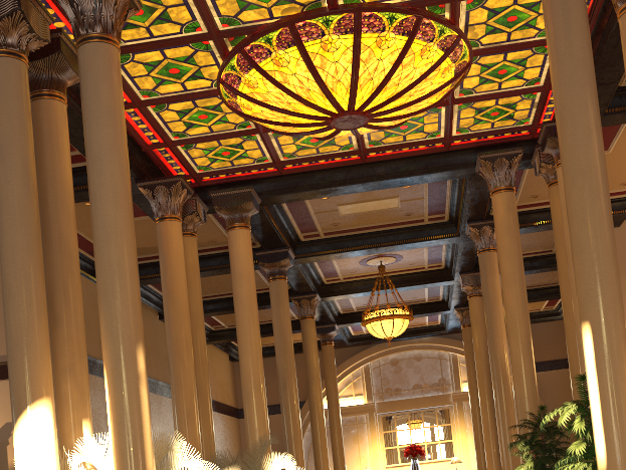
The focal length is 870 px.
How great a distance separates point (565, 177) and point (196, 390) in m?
6.64

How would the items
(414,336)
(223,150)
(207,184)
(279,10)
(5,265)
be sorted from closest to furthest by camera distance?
(5,265) < (279,10) < (223,150) < (207,184) < (414,336)

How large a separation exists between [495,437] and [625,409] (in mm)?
13137

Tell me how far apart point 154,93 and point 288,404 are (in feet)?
23.0

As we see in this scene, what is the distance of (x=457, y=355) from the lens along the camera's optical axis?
2840 cm

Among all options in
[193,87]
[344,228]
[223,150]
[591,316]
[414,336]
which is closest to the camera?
[591,316]

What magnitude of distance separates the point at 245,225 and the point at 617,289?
7381 millimetres

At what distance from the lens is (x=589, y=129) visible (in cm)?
724

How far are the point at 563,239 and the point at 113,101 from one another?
7224mm

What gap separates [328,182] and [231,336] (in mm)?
12141

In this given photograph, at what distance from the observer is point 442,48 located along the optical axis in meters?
10.1

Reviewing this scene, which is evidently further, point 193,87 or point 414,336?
point 414,336

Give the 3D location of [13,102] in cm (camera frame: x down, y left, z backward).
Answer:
(-108, 256, -800)

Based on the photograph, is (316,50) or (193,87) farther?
(193,87)

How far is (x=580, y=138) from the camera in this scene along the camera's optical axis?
284 inches

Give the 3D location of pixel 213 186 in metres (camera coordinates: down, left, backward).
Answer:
(-0.71, 1.53, -13.94)

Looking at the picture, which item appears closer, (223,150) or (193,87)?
(193,87)

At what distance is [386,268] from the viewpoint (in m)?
20.3

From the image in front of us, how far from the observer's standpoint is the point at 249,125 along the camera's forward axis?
12047 millimetres

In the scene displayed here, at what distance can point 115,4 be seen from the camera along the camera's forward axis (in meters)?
8.14

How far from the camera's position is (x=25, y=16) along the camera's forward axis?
320 inches

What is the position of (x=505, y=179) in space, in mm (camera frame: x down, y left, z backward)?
(-791, -2781, -13019)

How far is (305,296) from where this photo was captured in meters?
20.5
